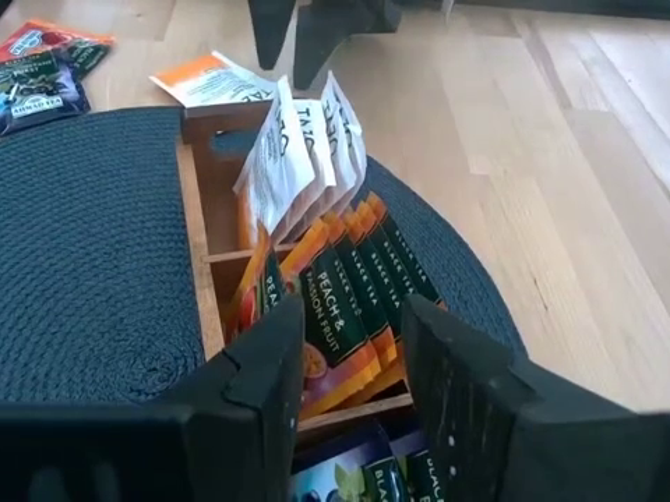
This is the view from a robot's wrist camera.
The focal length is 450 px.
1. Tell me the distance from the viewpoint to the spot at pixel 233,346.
7.6 cm
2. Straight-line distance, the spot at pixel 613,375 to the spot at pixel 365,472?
16.1 cm
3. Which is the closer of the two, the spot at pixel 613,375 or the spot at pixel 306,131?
The spot at pixel 306,131
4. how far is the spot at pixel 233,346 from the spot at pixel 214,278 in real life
13.0 cm
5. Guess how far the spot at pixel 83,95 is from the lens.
31.8 cm
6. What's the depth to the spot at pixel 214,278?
20.0 cm
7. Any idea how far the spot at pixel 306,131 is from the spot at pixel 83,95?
21.3 cm
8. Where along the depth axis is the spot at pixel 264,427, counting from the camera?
6.3 cm
